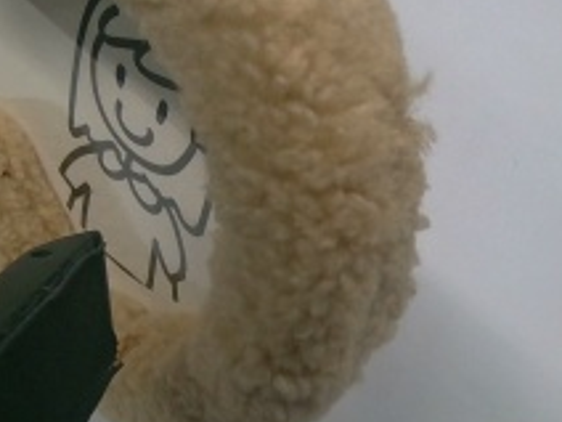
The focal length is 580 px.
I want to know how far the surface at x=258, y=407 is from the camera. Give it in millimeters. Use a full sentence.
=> The surface at x=258, y=407 appears at a camera distance of 96 millimeters.
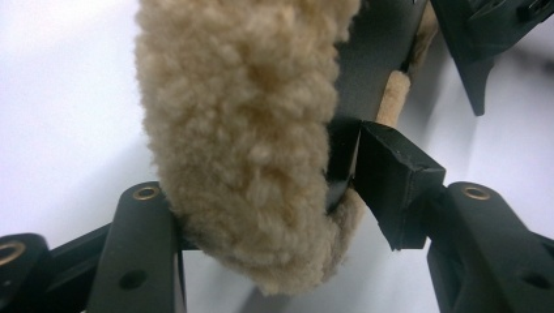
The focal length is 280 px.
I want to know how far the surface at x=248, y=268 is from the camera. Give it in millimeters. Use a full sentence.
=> The surface at x=248, y=268 appears at a camera distance of 73 millimeters.
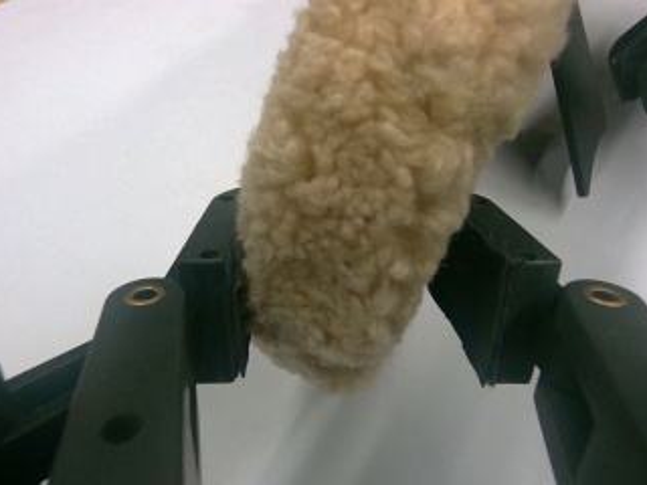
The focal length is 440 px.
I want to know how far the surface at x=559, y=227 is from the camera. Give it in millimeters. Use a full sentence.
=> The surface at x=559, y=227 appears at a camera distance of 176 millimeters.
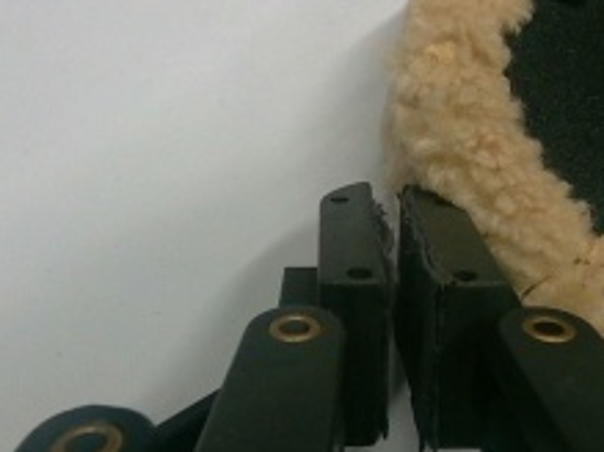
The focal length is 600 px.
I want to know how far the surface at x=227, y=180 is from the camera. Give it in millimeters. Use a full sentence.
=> The surface at x=227, y=180 appears at a camera distance of 121 millimeters.
